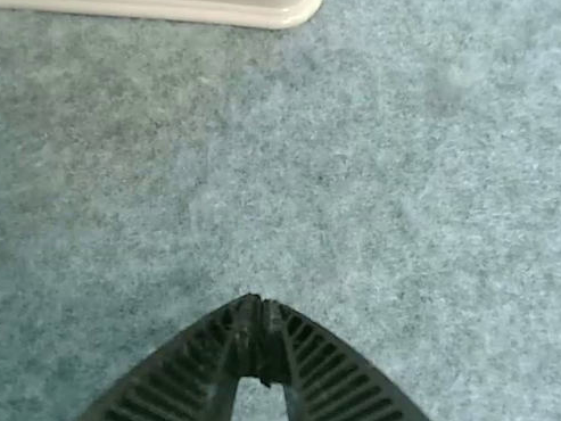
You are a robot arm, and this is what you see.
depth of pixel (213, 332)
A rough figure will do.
approx. 4 inches

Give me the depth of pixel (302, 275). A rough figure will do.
approx. 6 inches

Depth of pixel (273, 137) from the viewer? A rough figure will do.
approx. 7 inches

